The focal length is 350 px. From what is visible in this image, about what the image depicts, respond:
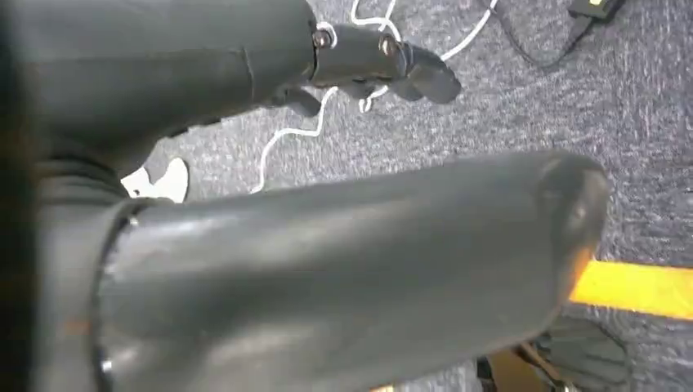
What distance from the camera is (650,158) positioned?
0.442 meters

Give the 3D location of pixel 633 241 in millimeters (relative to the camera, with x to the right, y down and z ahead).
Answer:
(362, 56, 446)

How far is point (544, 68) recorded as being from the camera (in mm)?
534

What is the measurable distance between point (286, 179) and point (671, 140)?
706 millimetres

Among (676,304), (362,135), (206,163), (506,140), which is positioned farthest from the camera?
(206,163)

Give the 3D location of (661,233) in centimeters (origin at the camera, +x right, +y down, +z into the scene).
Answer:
(38.2, 4.5, 42.8)

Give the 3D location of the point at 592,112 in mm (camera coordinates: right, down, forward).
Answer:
(337, -121, 488)

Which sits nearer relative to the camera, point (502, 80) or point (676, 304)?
point (676, 304)

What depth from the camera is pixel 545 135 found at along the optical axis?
20.64 inches

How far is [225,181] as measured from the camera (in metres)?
1.005

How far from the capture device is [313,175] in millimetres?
809

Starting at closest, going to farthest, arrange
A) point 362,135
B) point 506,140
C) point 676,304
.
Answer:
point 676,304
point 506,140
point 362,135

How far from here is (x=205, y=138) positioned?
1087 mm

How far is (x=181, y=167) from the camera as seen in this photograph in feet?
3.711

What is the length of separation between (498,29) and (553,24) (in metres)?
0.085

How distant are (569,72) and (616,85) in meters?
0.065

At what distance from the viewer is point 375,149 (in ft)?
2.360

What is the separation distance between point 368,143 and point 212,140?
1.884 feet

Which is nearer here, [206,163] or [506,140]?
[506,140]

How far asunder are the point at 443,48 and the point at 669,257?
1.539 ft

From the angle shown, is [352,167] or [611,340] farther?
[352,167]

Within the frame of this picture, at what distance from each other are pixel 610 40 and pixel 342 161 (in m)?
0.494

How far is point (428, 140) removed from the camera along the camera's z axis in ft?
2.133
